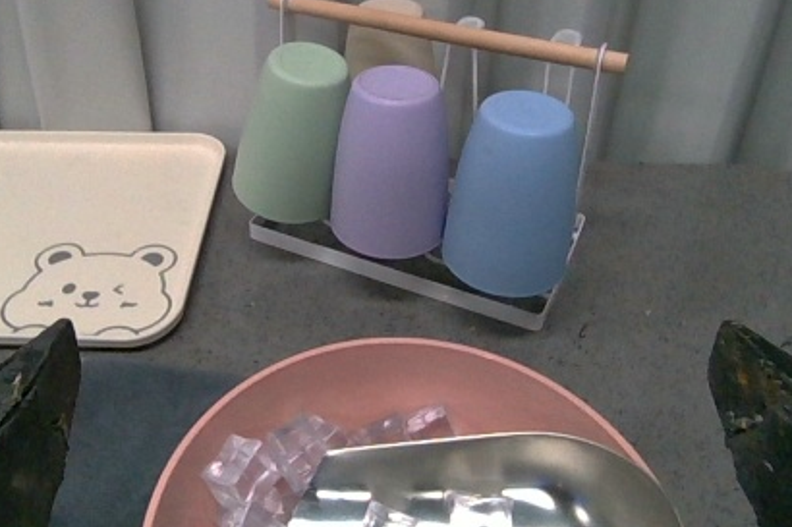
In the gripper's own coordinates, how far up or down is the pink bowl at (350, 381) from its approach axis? down: 19.9 cm
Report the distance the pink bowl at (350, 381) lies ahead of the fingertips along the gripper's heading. 18.8 cm
